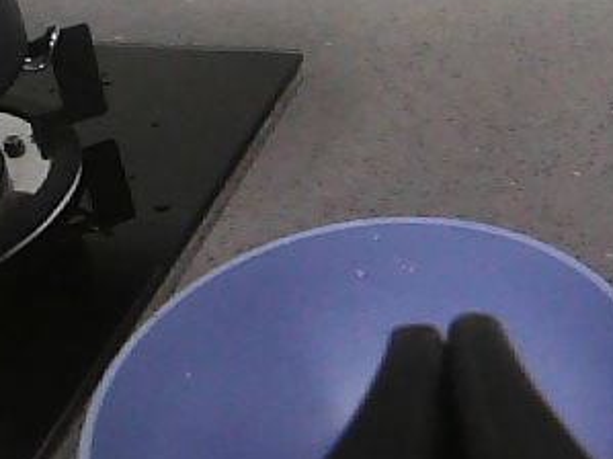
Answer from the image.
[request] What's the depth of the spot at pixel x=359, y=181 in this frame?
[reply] Somewhere near 18.8 in.
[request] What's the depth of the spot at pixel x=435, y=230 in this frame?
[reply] Somewhere near 12.5 in.
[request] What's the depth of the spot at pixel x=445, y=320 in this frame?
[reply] Somewhere near 12.8 in.
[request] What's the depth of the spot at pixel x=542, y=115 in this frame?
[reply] Somewhere near 19.8 in.
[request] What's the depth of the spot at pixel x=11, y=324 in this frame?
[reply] Somewhere near 16.5 in.
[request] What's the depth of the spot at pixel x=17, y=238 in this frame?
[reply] Somewhere near 17.9 in.
